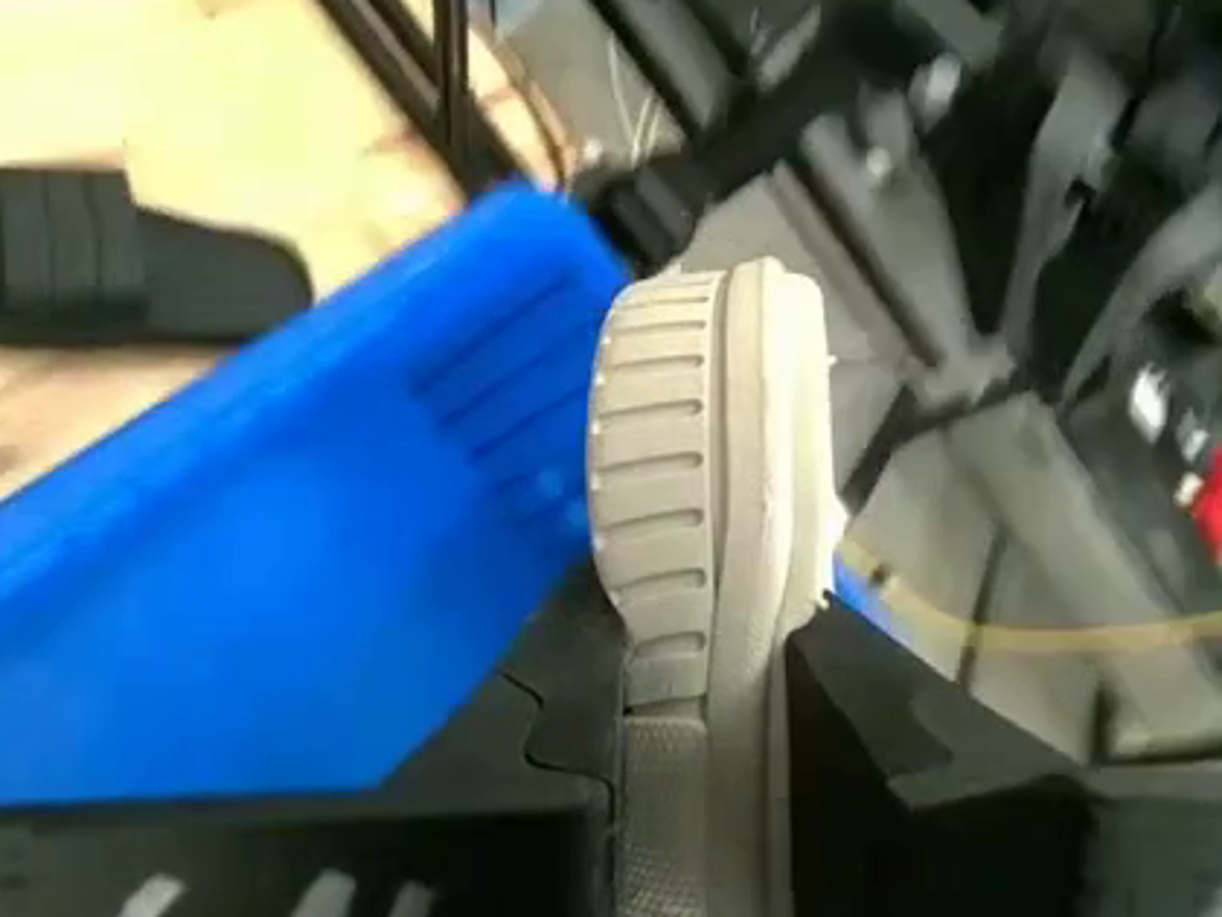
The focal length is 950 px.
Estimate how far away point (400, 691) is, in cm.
60.3
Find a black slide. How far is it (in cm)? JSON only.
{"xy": [21, 248], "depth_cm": 49.4}
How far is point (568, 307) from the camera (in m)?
0.59
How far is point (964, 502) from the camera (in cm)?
327.2
